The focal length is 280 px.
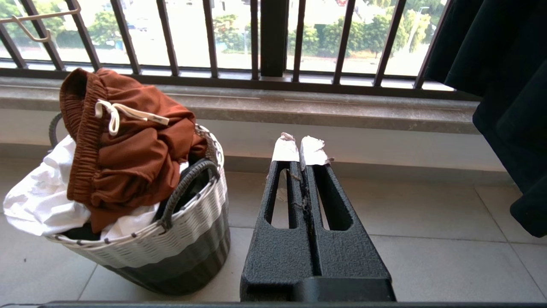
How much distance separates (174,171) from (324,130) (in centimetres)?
53.6

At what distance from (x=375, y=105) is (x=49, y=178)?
2.783 feet

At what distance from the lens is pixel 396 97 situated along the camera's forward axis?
2.921 feet

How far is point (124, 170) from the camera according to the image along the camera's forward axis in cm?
46.6

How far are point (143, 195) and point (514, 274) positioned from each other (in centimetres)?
97.3

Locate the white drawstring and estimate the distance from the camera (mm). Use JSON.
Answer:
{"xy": [114, 122], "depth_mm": 493}

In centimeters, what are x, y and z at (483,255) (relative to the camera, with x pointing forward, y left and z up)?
(81.3, -60.5, -29.0)

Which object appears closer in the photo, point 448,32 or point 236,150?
point 448,32

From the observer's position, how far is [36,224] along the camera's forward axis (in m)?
0.466

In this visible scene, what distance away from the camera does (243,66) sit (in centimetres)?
92.4

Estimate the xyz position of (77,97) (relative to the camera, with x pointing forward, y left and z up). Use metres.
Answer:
(0.531, 0.382, 0.113)

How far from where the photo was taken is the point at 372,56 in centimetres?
85.9

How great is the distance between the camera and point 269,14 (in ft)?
2.568

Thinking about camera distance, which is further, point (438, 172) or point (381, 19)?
point (438, 172)

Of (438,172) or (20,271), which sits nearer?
(20,271)

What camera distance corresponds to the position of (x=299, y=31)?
77.6 cm

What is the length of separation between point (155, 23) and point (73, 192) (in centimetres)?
58.4

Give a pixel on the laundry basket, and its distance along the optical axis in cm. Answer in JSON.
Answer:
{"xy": [179, 240], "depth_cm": 52.2}

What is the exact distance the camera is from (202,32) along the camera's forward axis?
0.840 meters
